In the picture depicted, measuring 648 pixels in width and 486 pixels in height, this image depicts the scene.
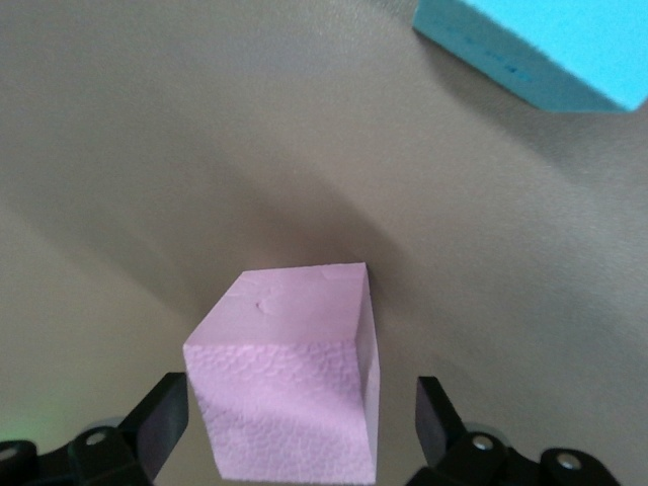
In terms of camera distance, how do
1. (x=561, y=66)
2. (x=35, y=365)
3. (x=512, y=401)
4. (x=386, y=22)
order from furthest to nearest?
(x=35, y=365)
(x=512, y=401)
(x=386, y=22)
(x=561, y=66)

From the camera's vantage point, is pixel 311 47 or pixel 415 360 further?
pixel 415 360

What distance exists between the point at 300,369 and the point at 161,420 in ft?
0.165

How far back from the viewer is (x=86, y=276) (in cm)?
20.5

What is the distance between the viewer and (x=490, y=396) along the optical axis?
18.9 cm

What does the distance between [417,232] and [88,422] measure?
23.0 cm

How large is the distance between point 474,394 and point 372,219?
0.101 m

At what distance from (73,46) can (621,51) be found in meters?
0.196

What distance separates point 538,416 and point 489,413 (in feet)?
0.074

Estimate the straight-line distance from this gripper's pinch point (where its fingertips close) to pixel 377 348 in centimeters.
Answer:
4.4

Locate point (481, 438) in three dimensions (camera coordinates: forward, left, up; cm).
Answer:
(10.4, -4.1, -5.1)

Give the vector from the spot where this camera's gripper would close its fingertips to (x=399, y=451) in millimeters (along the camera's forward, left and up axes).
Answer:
(45, -49, -47)

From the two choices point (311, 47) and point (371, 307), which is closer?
point (311, 47)

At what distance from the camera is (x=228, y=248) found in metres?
0.186

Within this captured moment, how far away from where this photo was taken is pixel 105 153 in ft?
0.590

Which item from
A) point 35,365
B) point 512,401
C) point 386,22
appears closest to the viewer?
point 386,22

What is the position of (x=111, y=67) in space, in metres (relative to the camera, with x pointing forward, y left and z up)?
(0.167, 0.092, 0.077)

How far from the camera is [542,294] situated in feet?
0.554

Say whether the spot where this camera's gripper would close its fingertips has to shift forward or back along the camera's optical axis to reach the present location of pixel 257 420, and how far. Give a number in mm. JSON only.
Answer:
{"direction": "back", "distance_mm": 32}

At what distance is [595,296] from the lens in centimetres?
16.5

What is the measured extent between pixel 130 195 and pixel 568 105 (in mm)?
180

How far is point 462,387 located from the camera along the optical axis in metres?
0.190

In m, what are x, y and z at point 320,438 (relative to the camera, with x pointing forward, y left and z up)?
(0.131, 0.002, -0.064)

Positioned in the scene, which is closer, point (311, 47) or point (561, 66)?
point (561, 66)

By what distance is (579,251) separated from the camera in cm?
16.0

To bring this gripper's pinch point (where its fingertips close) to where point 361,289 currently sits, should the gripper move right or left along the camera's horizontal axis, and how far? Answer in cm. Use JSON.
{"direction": "right", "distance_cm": 2.4}

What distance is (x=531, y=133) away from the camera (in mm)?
149
